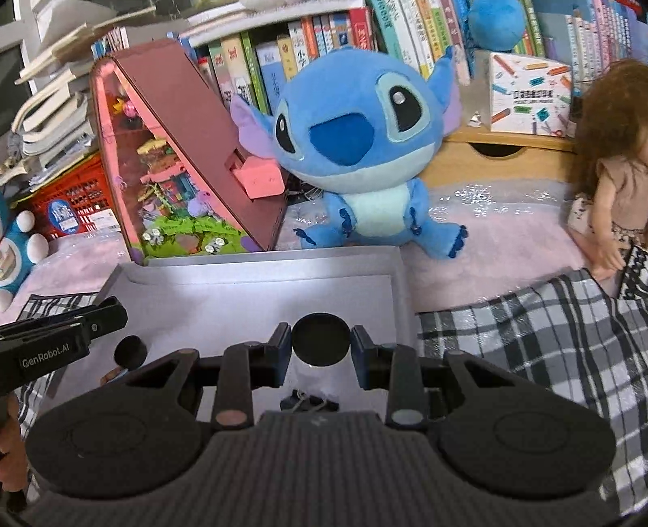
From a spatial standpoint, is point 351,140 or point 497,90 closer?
point 351,140

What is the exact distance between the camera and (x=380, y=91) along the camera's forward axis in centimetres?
18.2

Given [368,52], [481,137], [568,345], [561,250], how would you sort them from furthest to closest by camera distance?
[481,137] > [561,250] > [368,52] > [568,345]

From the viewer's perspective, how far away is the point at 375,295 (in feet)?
0.793

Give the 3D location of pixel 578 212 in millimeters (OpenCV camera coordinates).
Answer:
(287, -51, 241)

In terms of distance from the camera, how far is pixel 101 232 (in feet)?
1.312

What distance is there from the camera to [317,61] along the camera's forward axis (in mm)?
205

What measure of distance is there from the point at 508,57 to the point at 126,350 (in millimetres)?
478

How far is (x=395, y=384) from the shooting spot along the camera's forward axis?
0.070 m

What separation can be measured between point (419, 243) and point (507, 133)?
0.181 m

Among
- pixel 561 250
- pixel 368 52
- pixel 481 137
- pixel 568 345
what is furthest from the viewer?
pixel 481 137

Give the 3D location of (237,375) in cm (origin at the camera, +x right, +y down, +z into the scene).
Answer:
(-2.2, 3.1, 7.4)

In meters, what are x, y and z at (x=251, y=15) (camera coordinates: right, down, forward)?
(-0.076, -0.269, 0.247)

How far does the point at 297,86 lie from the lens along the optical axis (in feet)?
0.681

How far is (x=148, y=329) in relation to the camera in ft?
0.804

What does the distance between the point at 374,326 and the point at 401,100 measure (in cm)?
16.6

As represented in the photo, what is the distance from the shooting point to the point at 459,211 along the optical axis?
306 mm

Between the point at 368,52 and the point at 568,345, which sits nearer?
the point at 568,345

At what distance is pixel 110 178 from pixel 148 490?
303 mm

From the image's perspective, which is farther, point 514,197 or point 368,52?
point 514,197

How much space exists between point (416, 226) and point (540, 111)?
0.740ft

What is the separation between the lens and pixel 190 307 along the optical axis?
0.258 meters

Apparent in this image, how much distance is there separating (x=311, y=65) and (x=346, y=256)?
0.162 meters
